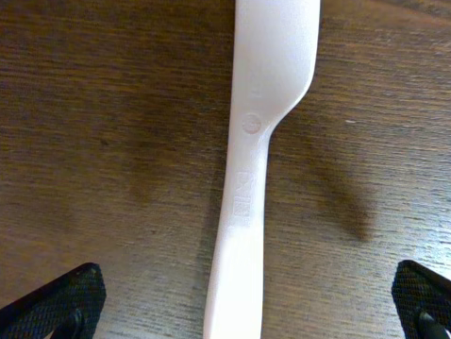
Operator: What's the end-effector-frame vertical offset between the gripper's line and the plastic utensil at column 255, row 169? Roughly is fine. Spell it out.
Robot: Thirty-one millimetres up
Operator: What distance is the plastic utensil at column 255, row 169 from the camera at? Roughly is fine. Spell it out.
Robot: Ninety-four millimetres
